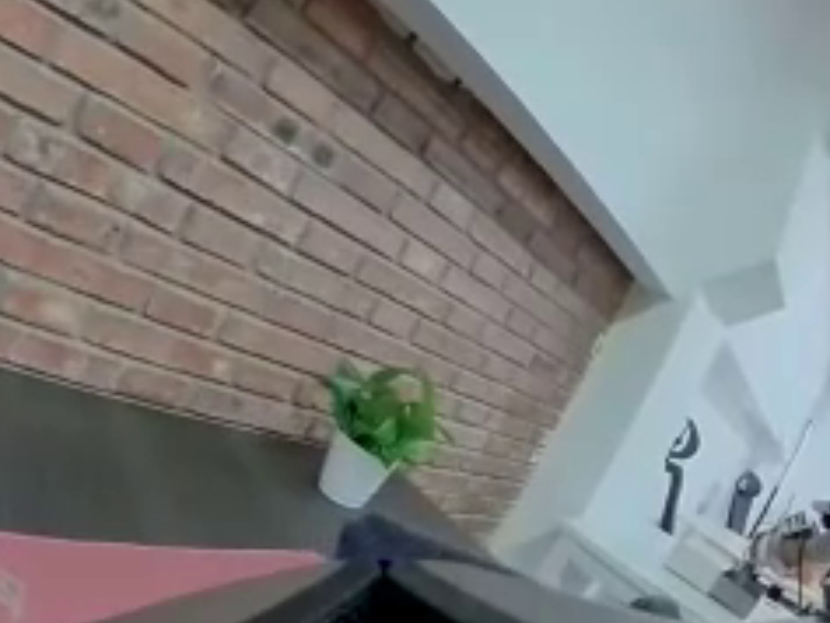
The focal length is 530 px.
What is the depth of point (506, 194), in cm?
102.0
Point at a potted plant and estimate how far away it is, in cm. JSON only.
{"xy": [383, 414], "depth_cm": 76.0}
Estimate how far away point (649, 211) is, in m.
1.103
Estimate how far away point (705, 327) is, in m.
1.435
